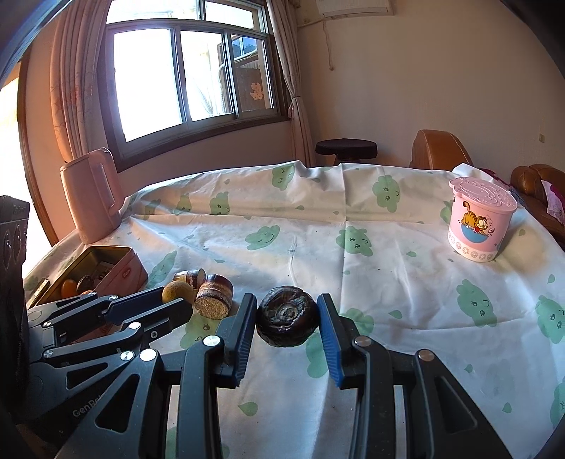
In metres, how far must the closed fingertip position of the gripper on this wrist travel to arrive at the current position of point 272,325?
0.025

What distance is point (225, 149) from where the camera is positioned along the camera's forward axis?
1525mm

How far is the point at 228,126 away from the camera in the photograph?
147.9cm

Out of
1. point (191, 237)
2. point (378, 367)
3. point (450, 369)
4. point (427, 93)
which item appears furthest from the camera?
point (427, 93)

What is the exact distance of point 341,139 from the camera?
201.8 centimetres

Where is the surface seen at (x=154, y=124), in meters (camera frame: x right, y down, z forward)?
(-0.863, -0.787, 1.080)

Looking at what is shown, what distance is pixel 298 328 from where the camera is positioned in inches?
4.09

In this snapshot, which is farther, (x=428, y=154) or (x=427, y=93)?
(x=427, y=93)

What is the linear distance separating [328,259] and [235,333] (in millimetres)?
170

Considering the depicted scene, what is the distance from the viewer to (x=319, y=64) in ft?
5.807

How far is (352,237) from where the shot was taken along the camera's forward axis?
269mm

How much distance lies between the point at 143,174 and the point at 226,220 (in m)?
1.090

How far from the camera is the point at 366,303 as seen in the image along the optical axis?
177 mm

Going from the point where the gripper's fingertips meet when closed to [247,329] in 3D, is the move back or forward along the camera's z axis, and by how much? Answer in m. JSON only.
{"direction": "back", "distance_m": 0.038}

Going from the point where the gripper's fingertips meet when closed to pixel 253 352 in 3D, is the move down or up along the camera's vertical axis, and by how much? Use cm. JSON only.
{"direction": "down", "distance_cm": 5.0}

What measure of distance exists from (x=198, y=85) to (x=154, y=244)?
1593mm

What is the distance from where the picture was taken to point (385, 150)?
1.987 m

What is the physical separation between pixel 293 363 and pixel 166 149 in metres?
1.412

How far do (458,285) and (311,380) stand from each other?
0.592 feet

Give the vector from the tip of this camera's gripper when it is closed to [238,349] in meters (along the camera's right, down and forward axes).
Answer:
(-0.019, 0.004, -0.055)

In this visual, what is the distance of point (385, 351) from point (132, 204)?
586 millimetres

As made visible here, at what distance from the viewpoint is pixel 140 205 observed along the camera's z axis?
430 millimetres

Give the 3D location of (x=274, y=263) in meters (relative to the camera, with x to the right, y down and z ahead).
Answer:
(-0.012, 0.022, 0.244)

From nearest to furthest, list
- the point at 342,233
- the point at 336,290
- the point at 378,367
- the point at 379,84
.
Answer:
the point at 378,367, the point at 336,290, the point at 342,233, the point at 379,84

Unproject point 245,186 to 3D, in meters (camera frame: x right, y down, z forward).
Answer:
(-0.070, -0.101, 0.372)

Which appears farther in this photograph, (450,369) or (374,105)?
(374,105)

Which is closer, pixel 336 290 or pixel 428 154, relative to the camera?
pixel 336 290
